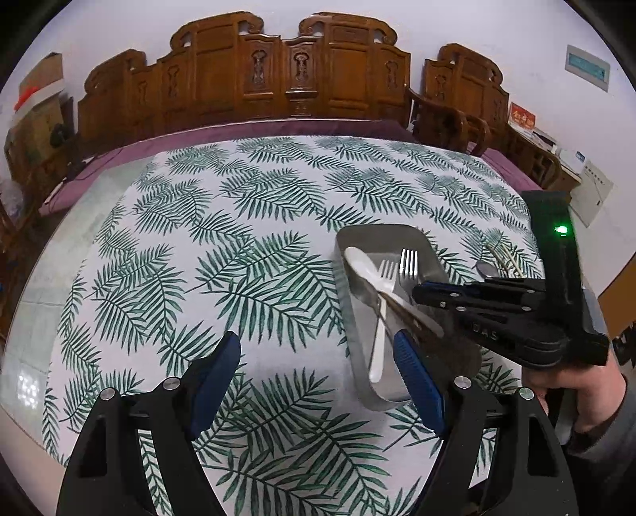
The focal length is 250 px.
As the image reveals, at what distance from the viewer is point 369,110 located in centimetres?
109.3

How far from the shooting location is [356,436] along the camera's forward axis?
0.192m

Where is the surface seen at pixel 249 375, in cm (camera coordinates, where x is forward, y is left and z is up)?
(22.6, 7.0, -10.8)

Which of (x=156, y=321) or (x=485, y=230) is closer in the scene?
(x=156, y=321)

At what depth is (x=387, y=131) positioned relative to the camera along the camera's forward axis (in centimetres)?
102.6

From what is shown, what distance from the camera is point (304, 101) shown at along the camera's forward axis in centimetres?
104.5

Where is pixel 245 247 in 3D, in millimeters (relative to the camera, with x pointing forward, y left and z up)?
(337, 102, 32)

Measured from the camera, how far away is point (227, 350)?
0.348ft

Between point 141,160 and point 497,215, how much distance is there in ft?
3.248

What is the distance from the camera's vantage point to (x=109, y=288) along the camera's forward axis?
0.897 feet

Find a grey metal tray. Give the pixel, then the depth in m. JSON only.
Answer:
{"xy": [378, 230], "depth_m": 0.305}

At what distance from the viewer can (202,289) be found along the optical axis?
288 millimetres

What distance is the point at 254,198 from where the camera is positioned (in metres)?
0.413

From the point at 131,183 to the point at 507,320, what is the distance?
74.0cm

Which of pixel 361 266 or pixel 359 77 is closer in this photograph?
pixel 361 266

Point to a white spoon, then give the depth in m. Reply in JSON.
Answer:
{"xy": [358, 258], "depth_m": 0.296}

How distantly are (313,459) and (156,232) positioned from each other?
40.4cm

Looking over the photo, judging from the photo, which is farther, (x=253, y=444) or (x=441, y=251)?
(x=441, y=251)

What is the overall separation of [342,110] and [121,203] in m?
1.126
